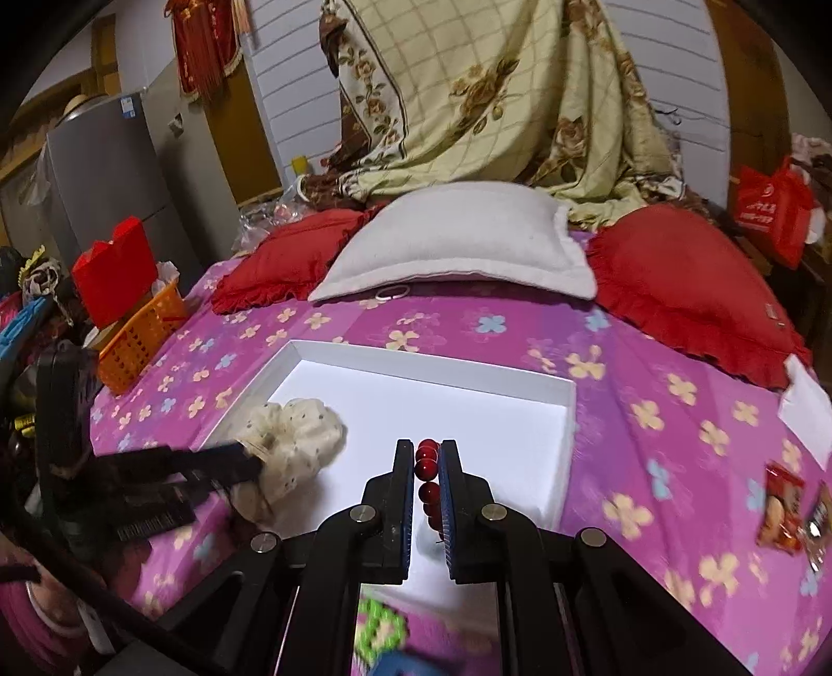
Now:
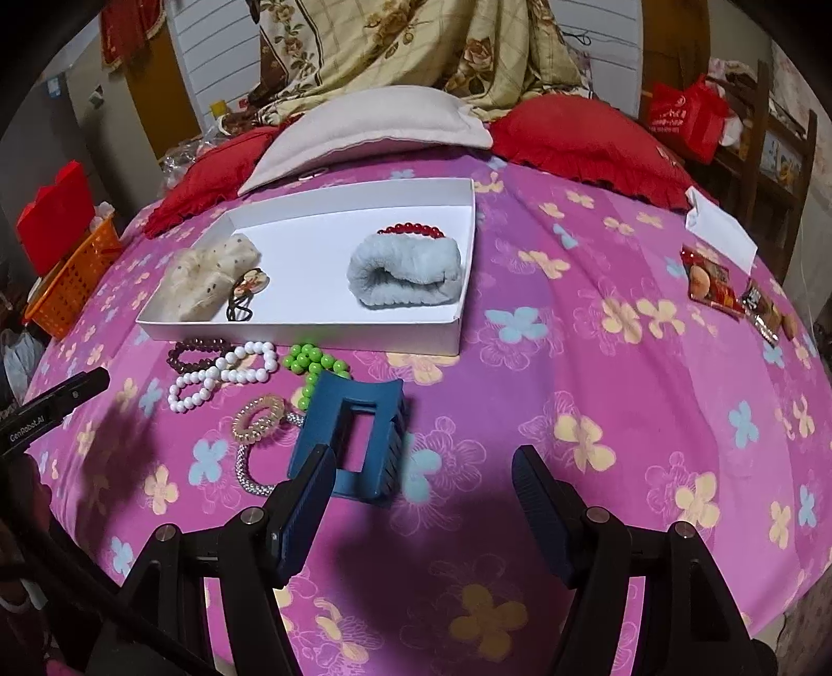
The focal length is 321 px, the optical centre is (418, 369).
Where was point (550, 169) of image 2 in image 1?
[654, 333]
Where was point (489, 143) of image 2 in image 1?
[592, 292]
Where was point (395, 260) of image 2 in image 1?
hidden
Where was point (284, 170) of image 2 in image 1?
[360, 286]
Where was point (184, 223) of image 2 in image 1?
[251, 312]
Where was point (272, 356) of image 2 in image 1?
hidden
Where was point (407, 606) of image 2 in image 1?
out of view
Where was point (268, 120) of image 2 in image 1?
[349, 191]
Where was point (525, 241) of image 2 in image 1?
[614, 478]
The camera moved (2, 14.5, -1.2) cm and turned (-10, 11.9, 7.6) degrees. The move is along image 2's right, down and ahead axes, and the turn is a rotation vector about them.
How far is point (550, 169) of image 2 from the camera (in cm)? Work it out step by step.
Same point in image 1: (654, 333)
Lens distortion: too large to triangulate
Estimated depth ≈ 35.8 cm
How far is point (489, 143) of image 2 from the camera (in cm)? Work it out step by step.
Same point in image 1: (592, 292)
Lens distortion: too large to triangulate
Estimated depth ≈ 36.7 cm
